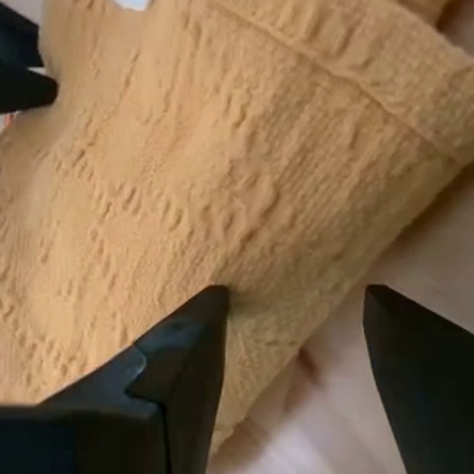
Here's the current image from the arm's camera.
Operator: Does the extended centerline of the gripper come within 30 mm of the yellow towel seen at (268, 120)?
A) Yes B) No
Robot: B
